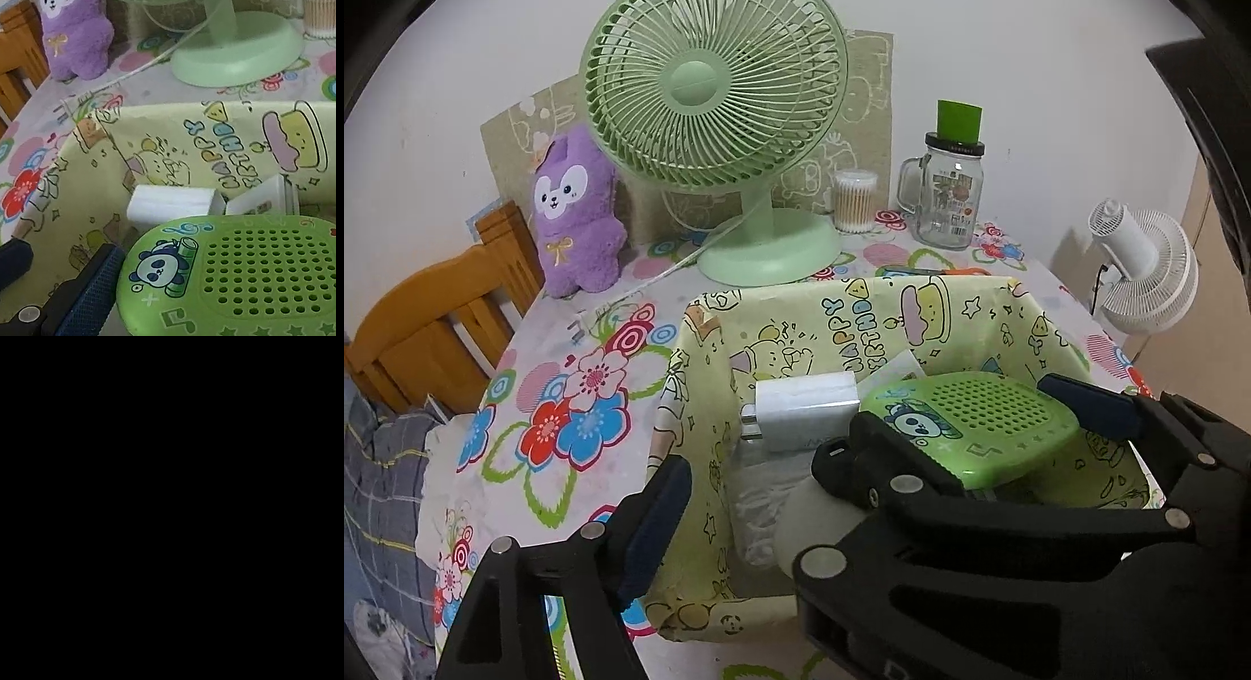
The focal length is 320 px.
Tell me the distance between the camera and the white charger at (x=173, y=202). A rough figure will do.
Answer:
It's roughly 19 centimetres from the lens.
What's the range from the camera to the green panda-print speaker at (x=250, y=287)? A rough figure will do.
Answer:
The camera is 10 centimetres from the green panda-print speaker at (x=250, y=287).
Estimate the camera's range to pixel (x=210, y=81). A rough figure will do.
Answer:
Close to 35 centimetres.
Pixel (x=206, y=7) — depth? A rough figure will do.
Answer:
Roughly 34 centimetres.
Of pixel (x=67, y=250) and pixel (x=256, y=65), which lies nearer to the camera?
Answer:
Pixel (x=67, y=250) is nearer the lens.
